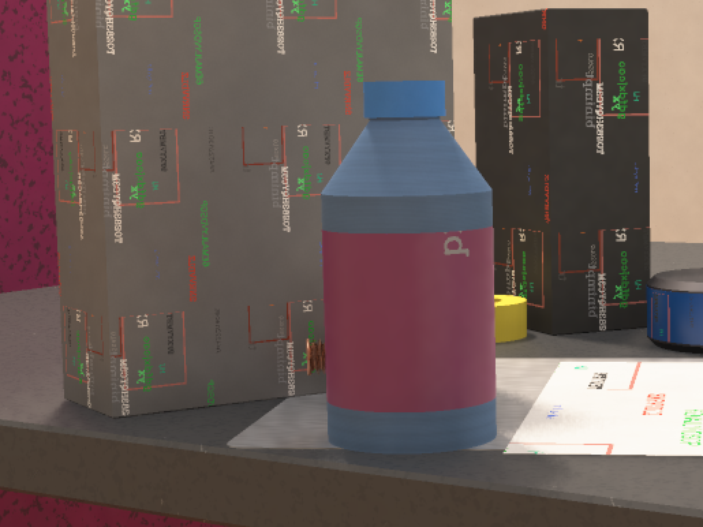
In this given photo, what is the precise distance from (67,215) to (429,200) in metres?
0.193

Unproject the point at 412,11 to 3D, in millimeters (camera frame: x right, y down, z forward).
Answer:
(27, -110, 751)

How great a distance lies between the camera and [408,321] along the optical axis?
23.87 inches

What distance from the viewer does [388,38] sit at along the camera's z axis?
0.746 m

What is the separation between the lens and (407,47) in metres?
0.750

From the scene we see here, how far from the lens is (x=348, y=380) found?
0.618 m

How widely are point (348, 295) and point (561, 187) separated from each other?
309 millimetres

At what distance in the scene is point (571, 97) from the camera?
89.6 centimetres

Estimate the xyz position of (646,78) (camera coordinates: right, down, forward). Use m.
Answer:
(0.158, -0.099, 0.911)

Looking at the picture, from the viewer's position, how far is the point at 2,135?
1.187 metres

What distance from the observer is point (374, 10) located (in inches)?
29.19

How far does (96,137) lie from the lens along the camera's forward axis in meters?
0.692

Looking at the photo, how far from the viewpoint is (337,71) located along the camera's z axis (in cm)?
73.5

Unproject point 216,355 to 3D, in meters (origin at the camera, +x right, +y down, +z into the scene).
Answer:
(-0.056, 0.038, 0.717)
